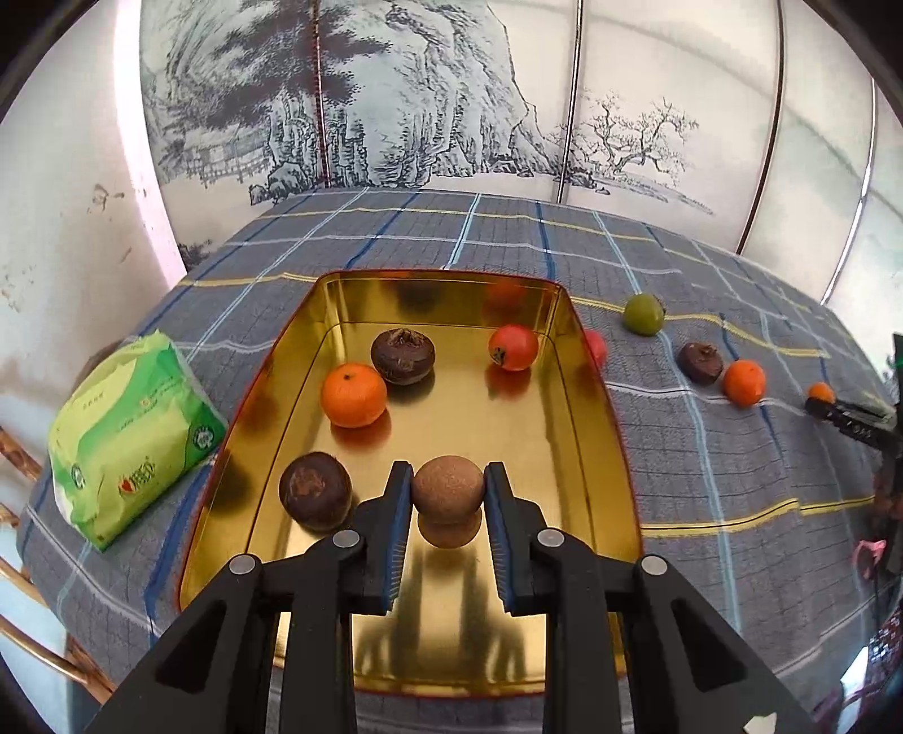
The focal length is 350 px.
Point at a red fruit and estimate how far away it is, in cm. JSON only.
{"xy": [512, 348], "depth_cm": 21.9}
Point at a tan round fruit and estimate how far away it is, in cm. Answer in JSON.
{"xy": [448, 490], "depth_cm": 10.1}
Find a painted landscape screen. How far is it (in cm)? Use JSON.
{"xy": [424, 113], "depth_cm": 52.2}
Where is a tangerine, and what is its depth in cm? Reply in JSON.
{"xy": [353, 393], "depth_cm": 18.4}
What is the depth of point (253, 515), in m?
0.152
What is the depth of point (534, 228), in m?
0.433
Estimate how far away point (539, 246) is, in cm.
39.2
